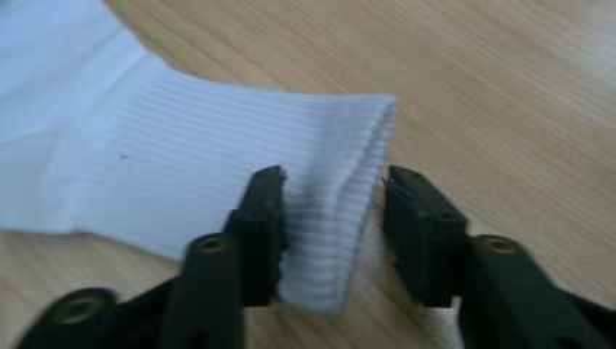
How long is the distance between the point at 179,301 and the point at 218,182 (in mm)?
54

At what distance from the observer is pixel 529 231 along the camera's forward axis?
106 mm

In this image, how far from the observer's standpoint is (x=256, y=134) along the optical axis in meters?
0.111

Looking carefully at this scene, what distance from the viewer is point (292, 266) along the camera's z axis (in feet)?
0.292

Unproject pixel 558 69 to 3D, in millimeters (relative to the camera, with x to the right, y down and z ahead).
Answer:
(101, -42, 127)

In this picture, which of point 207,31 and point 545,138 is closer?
point 545,138

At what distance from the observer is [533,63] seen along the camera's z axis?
0.129m

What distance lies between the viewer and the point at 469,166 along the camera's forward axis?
116 mm

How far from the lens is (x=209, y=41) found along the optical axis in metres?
0.152

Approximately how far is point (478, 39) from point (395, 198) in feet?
0.318

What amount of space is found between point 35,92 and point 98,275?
0.282 ft

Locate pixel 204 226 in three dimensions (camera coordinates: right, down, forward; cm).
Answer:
(-3.3, 1.6, 10.0)

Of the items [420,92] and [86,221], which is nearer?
[86,221]

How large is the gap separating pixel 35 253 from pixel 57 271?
1.3 centimetres

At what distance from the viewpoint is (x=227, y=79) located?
0.142 metres

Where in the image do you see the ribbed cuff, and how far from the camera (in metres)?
(342, 218), 0.090 metres

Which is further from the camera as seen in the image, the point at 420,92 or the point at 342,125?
the point at 420,92

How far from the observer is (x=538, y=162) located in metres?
0.114
